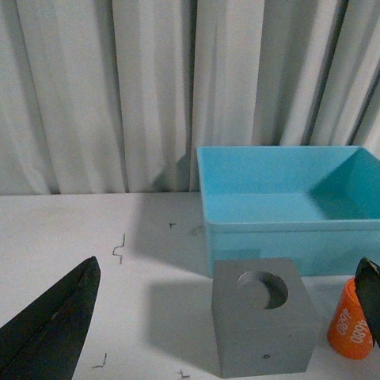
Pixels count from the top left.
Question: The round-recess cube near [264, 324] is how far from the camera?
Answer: 27.7 centimetres.

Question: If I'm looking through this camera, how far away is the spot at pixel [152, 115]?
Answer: 53.7 centimetres.

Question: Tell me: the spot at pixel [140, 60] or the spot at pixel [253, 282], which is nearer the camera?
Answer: The spot at pixel [253, 282].

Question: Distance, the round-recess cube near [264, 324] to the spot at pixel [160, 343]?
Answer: 13.4 centimetres.

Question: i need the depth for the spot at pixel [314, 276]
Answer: 43.8 centimetres.

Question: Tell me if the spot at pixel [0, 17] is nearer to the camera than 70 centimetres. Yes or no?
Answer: Yes.

